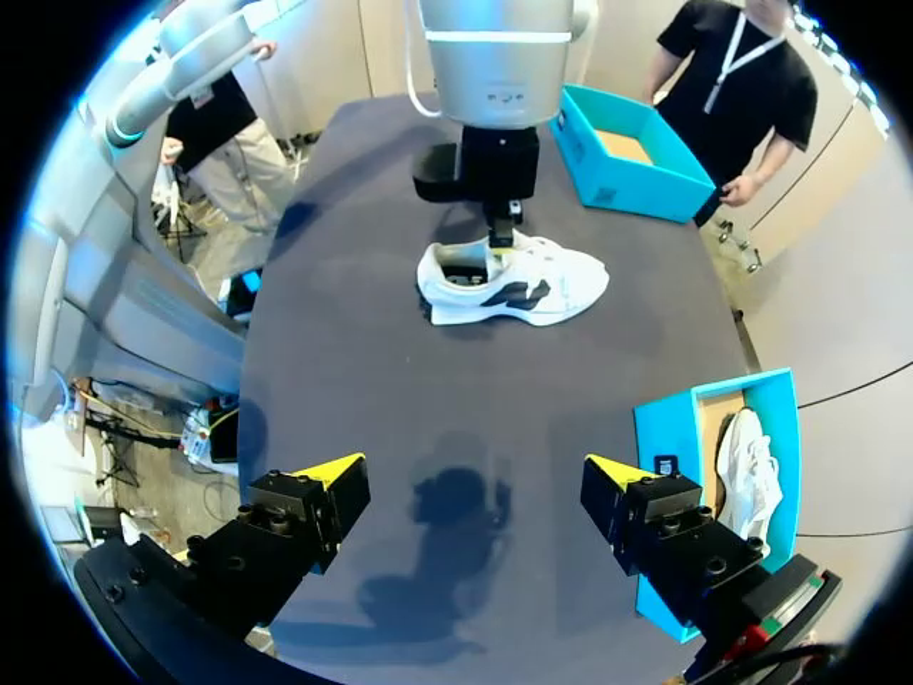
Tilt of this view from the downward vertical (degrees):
19°
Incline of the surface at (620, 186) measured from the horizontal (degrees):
90°
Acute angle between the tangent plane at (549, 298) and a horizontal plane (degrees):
56°
